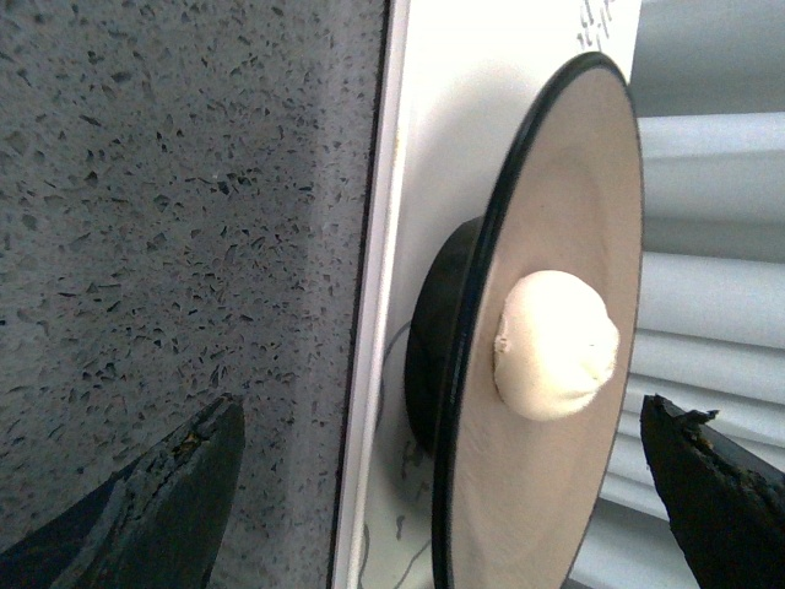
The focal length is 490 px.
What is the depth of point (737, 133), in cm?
33.3
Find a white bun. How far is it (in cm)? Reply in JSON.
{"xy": [555, 346], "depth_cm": 16.5}
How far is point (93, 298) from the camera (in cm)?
9.1
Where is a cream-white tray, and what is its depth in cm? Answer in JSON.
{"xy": [491, 73], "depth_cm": 20.4}
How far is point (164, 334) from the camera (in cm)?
10.4
